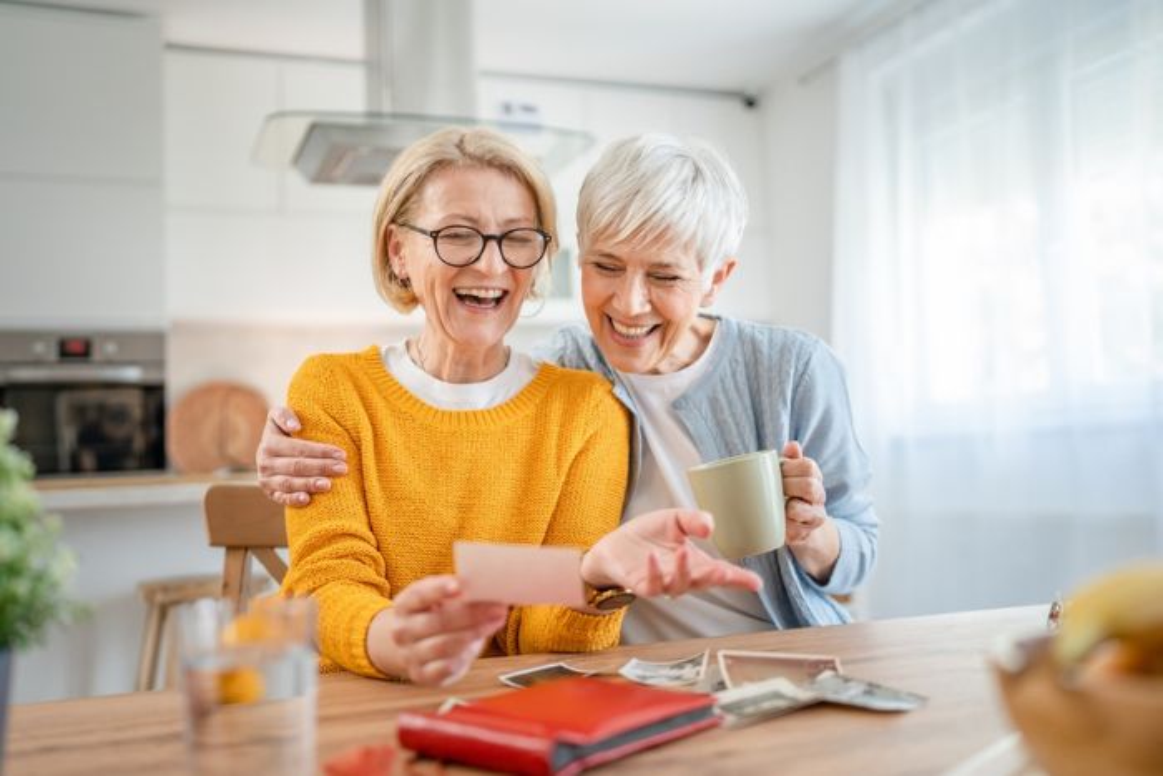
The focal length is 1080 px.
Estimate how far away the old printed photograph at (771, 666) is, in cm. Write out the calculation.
Edge pixels: (719, 669), (839, 663)
Actual size ≈ 11.4 cm
Size in the image = sqrt((839 - 719)^2 + (669 - 663)^2) = 120 px
Distance from the camera = focal length * actual size / size in the image = 1080 * 11.4 / 120 = 102.6 cm
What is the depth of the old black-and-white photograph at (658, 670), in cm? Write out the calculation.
Edge pixels: (618, 674), (708, 665)
Actual size ≈ 8.5 cm
Size in the image = sqrt((708 - 618)^2 + (674 - 665)^2) = 90 px
Distance from the camera = focal length * actual size / size in the image = 1080 * 8.5 / 90 = 102.0 cm
